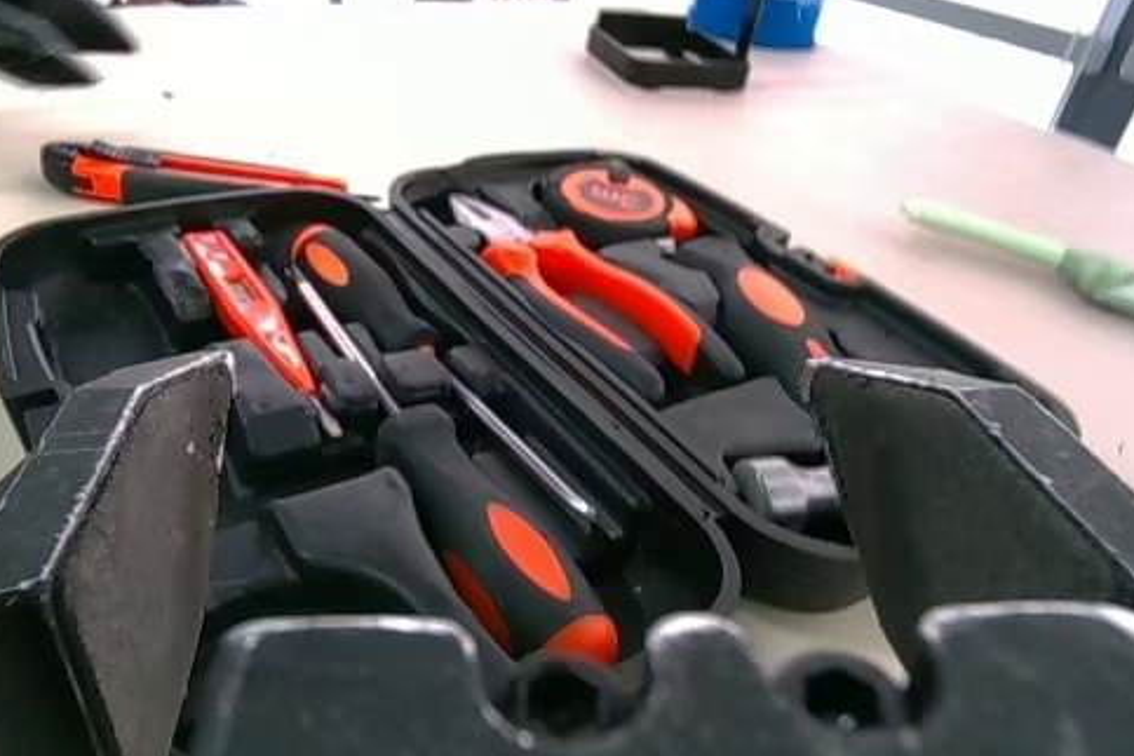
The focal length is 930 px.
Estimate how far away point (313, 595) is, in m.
0.212
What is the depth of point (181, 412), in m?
0.086
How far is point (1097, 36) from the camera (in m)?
0.793
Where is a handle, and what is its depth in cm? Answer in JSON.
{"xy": [515, 578], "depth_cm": 21.3}
